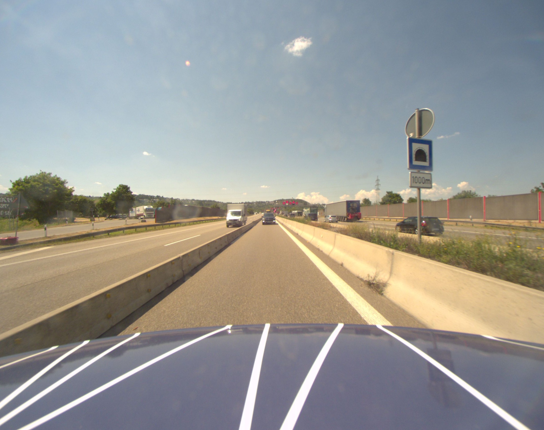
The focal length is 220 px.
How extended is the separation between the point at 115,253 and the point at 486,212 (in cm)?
4194

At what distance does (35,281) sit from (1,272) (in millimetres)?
2869

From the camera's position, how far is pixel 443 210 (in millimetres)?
37400

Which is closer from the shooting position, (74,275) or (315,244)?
(74,275)

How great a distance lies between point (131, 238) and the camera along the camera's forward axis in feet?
57.7

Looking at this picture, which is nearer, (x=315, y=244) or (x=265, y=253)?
(x=265, y=253)

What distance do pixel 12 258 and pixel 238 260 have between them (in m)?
10.9

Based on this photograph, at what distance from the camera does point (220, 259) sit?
8173 mm

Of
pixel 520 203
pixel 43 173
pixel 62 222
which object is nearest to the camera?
pixel 520 203

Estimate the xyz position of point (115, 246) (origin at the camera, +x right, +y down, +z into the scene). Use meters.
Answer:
(-9.34, 1.91, 12.69)

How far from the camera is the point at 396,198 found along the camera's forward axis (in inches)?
3084

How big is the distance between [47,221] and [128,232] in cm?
2589

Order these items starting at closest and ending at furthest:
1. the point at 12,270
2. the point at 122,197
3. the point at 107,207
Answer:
1. the point at 12,270
2. the point at 122,197
3. the point at 107,207

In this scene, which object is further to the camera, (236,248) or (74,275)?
(236,248)

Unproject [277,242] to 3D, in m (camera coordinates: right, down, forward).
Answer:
(0.29, 1.57, 12.22)

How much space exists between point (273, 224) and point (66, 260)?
2403 cm

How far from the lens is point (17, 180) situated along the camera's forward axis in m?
34.6

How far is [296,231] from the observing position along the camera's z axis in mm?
17160

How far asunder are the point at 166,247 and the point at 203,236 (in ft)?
18.9

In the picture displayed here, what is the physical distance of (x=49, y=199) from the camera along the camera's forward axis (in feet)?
115

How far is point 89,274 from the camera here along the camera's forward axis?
21.2 ft

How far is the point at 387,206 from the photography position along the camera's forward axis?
55.0 metres

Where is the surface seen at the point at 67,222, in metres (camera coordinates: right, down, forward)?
(-29.21, 1.02, 30.29)
